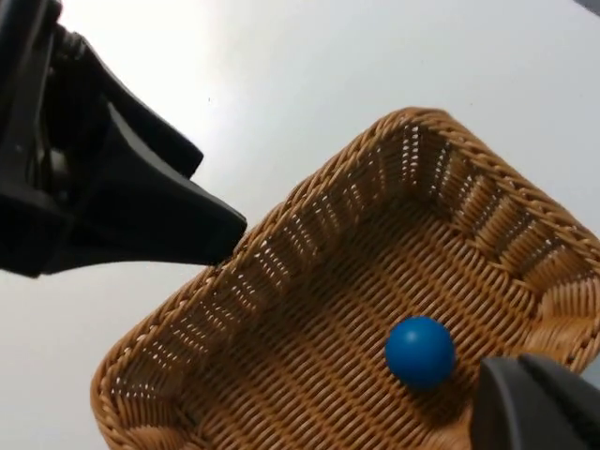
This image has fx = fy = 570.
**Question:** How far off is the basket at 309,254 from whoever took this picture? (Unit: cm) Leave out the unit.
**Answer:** 41.5

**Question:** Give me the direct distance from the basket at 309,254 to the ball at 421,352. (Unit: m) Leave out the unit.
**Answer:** 0.108

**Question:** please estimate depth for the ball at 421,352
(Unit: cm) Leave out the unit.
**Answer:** 35.4

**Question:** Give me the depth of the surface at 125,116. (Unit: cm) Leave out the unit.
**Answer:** 24.9

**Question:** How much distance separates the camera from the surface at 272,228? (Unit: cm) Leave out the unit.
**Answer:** 37.5

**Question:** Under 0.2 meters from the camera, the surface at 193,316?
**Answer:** nope

